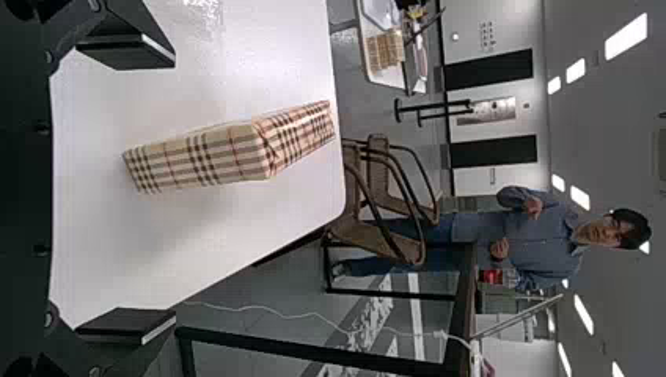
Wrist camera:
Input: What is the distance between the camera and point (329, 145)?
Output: approx. 51.7 cm
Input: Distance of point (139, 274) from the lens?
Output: approx. 22.1 cm
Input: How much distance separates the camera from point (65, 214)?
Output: approx. 18.4 cm
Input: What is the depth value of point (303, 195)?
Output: approx. 43.8 cm
